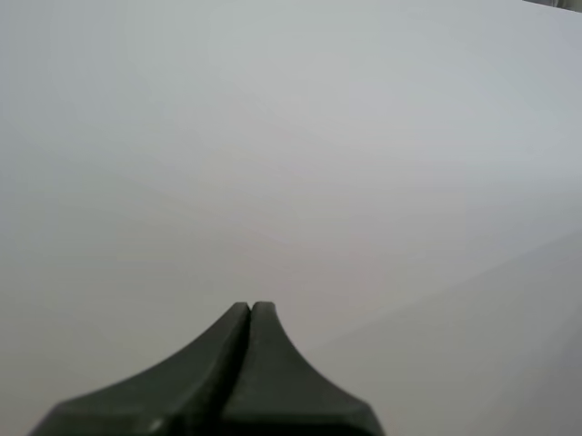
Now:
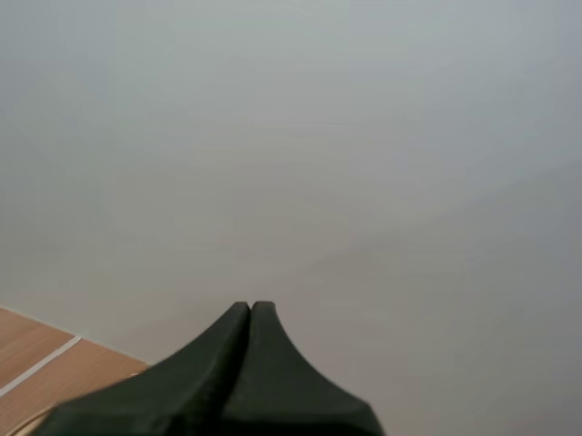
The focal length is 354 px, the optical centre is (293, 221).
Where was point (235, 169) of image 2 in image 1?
[100, 328]
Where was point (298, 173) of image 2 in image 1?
[164, 332]
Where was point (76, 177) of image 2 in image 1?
out of view
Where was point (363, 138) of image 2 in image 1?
[223, 300]
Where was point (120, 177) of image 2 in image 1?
out of view
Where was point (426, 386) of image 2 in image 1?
out of view
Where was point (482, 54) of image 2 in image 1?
[315, 235]
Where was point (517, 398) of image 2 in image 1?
out of view
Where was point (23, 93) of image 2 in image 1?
out of view
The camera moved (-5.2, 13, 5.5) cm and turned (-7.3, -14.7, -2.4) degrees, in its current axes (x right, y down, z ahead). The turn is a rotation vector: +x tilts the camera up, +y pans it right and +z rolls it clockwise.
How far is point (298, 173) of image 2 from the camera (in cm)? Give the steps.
In image 1: (164, 332)
Lens distortion: small
Corrected for the turn = (164, 332) rotated by (7.3, 14.7, 2.4) degrees = (259, 276)
Shift in y = 276 - 173 = 103 px
Pixels from centre = 276 - 221 = 55 px
Depth = (focal length × move down - pixels from centre × move ahead) / shift = (354 × 13 - 55 × 5.5) / 103 = (4602 - 302.5) / 103 = 4299.5 / 103 = 41.7 cm
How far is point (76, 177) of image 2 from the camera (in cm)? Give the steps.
In image 1: out of view, so can't triangulate
Estimated depth ≈ 49.9 cm
